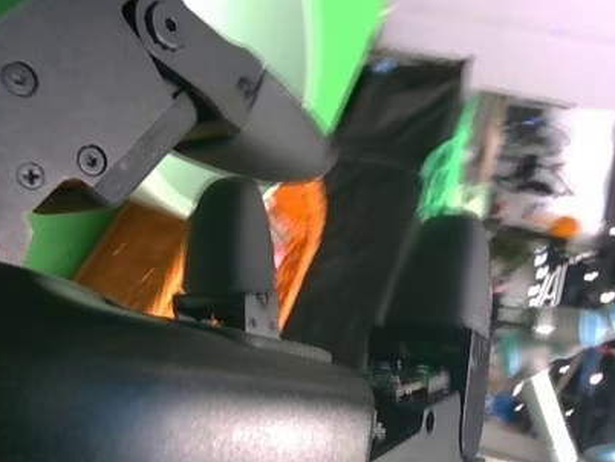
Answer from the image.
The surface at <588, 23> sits 7.6 feet from the camera.
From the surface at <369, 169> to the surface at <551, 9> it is 5.5 feet.
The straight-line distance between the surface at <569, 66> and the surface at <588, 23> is 0.8 feet.
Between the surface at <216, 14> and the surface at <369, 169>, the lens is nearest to the surface at <216, 14>.
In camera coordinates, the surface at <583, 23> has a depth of 7.7 feet.
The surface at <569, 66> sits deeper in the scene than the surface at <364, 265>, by 4.9 feet.
